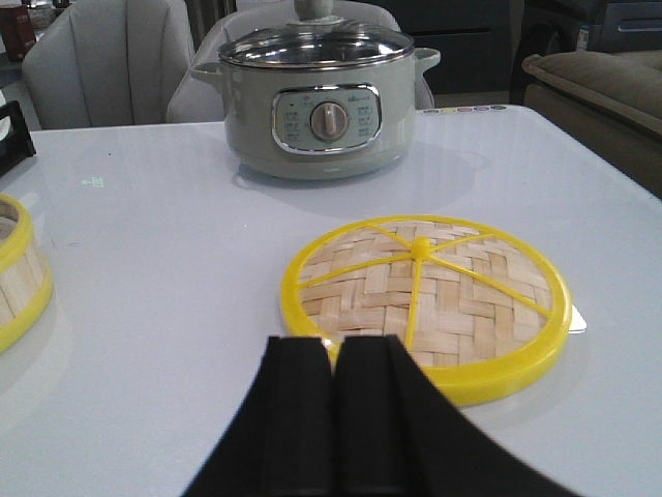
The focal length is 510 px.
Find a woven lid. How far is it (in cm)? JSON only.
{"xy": [472, 299], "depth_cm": 35.7}
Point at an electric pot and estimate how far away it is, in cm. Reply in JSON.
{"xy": [316, 90], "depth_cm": 53.7}
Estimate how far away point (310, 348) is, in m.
0.11
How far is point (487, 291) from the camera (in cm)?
36.4
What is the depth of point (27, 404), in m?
0.33
